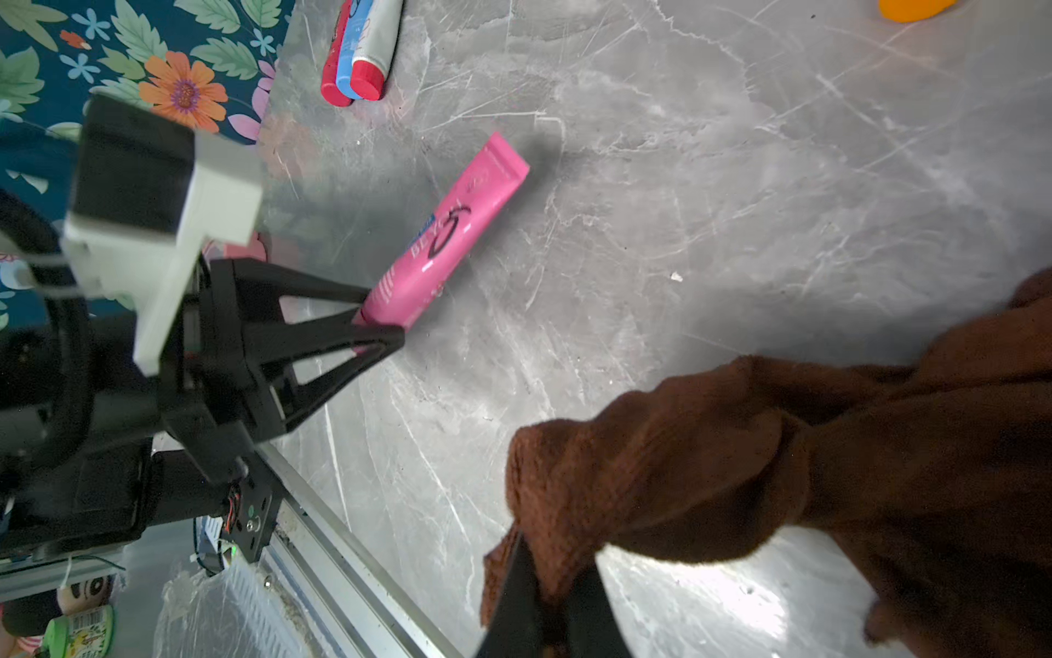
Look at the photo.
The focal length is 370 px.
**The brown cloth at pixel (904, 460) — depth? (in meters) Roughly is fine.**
I'd estimate 0.12 meters.

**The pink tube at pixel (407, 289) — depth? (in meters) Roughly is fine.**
I'd estimate 0.22 meters.

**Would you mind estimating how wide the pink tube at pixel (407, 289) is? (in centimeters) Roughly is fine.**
Roughly 3 centimeters.

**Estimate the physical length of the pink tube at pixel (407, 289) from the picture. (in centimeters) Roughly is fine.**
around 13 centimeters

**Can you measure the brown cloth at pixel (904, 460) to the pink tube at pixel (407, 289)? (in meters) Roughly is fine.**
0.23 meters or so.

